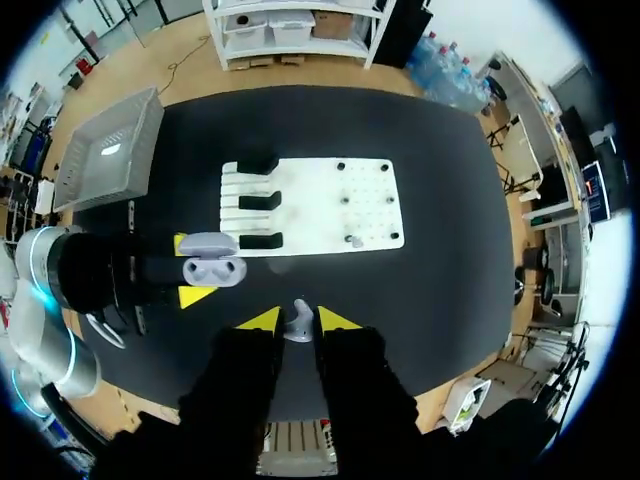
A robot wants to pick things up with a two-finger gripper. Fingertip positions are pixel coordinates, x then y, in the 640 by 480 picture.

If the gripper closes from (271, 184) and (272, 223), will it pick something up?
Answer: Yes

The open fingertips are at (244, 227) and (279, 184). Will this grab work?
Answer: No

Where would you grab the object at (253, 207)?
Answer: [[261, 191], [261, 218]]

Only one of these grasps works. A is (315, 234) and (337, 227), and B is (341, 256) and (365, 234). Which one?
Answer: B

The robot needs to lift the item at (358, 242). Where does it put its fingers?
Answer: [[341, 245], [362, 237]]

